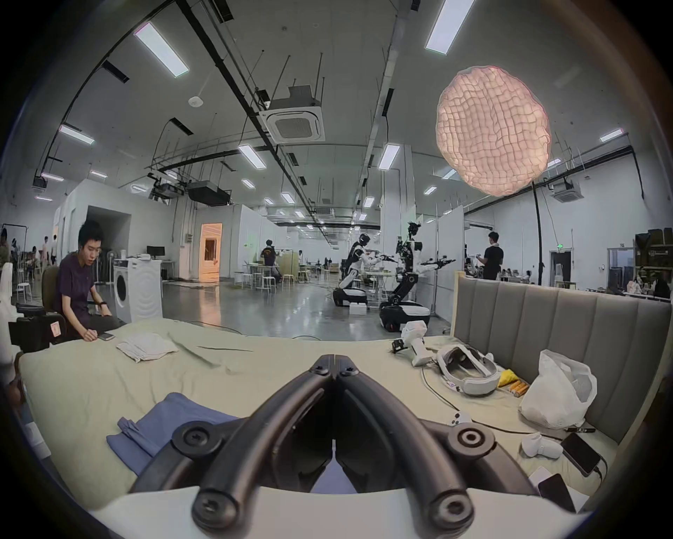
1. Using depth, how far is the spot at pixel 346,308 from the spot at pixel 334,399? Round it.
~3.9 m
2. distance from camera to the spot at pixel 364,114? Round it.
~4.1 m
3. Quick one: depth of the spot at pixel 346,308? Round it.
~3.9 m
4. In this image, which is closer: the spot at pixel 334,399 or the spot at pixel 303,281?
the spot at pixel 334,399
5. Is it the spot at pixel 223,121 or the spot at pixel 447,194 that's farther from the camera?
the spot at pixel 447,194
